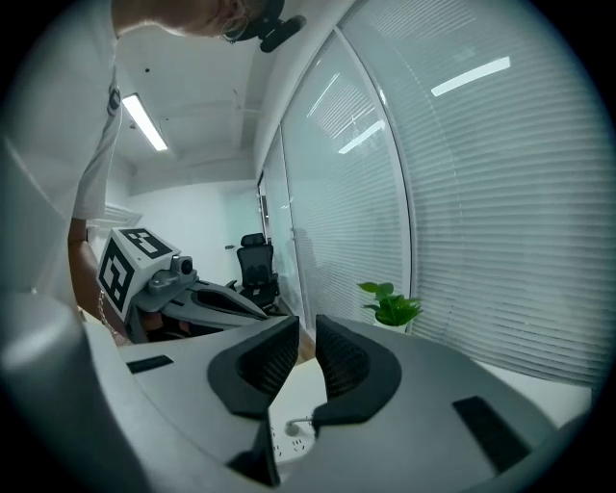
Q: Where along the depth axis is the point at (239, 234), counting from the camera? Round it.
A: approximately 2.9 metres
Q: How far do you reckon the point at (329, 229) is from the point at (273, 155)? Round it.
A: approximately 1.4 metres
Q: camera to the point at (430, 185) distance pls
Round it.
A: approximately 0.3 metres
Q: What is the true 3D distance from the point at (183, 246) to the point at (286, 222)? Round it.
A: approximately 2.5 metres
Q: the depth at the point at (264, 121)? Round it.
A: approximately 1.9 metres
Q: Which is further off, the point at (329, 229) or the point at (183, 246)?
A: the point at (183, 246)
